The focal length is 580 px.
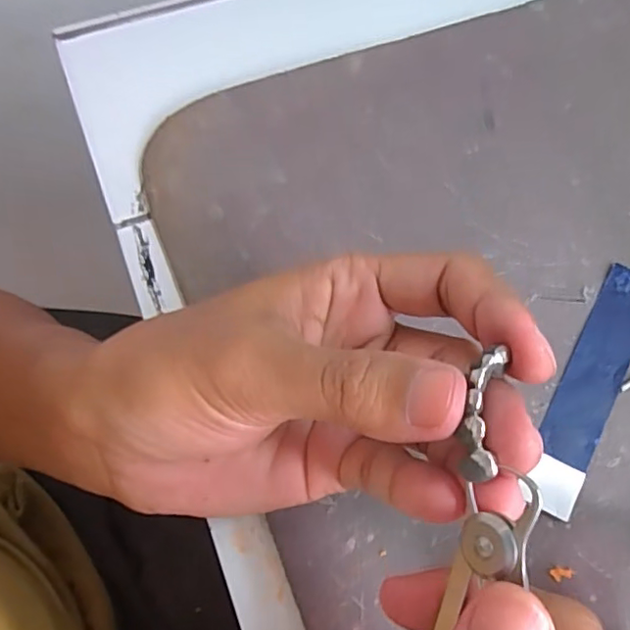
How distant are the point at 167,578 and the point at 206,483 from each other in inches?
11.46

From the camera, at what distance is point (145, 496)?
17.8 centimetres

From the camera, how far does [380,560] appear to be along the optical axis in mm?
188

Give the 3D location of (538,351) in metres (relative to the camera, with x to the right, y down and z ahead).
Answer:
(0.050, 0.008, 0.123)

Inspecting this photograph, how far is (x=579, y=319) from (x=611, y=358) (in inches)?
0.74

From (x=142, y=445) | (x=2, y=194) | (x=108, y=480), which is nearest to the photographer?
(x=142, y=445)

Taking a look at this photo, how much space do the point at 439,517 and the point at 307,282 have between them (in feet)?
0.260

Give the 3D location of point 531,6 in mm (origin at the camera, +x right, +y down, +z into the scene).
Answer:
(102, -142, 276)

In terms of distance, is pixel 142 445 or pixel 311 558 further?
pixel 311 558

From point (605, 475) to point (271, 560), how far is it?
0.122m

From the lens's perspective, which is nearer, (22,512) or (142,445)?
(142,445)

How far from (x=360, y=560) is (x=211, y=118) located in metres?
0.188

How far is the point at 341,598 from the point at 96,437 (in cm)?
9.3

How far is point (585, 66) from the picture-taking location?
0.869 feet

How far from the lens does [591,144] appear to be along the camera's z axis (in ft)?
0.814

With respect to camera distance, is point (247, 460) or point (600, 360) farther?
point (600, 360)

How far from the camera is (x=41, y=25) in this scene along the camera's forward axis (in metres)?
0.491

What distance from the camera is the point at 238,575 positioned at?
19.1cm

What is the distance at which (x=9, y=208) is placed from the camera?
602mm

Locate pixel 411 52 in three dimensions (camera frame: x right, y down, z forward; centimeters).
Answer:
(4.4, -11.6, 27.0)

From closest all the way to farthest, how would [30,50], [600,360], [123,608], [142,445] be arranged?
[142,445] < [600,360] < [123,608] < [30,50]

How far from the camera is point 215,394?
0.144 m

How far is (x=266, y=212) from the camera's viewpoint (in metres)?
0.243
